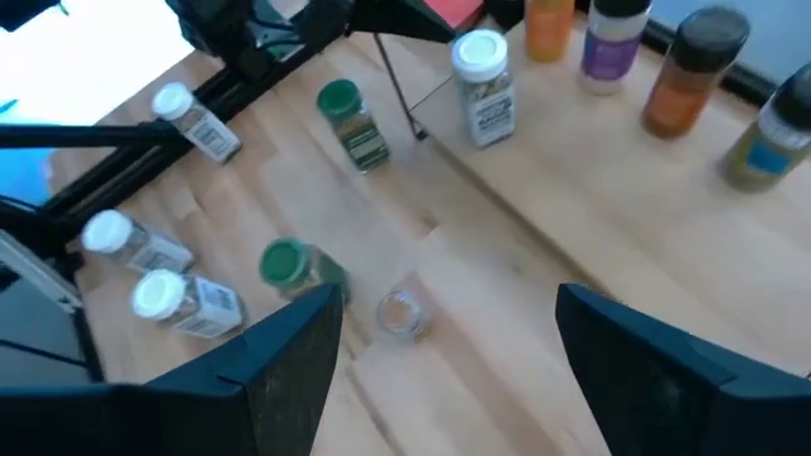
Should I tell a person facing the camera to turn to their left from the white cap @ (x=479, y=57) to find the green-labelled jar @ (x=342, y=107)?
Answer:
no
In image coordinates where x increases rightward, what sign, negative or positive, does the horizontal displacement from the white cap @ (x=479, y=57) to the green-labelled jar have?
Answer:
negative
